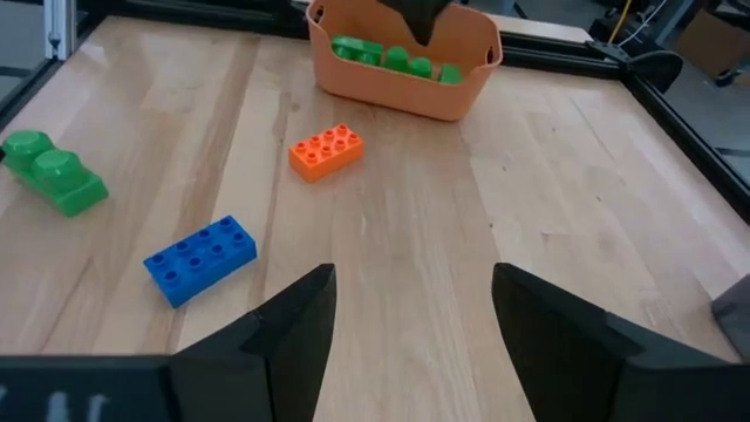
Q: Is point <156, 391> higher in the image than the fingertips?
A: no
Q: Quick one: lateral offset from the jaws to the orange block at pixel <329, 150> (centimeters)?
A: left by 5.3 cm
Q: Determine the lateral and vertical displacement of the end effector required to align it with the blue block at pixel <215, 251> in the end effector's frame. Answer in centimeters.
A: left by 12.0 cm, down by 5.7 cm
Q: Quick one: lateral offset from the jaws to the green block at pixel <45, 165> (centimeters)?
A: left by 23.6 cm
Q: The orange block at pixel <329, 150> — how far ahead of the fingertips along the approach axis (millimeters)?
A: 236 mm
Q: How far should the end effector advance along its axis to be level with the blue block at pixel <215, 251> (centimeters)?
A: 13.3 cm
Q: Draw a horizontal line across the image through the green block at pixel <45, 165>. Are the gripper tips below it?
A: yes
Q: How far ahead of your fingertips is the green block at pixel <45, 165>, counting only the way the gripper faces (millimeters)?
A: 154 mm
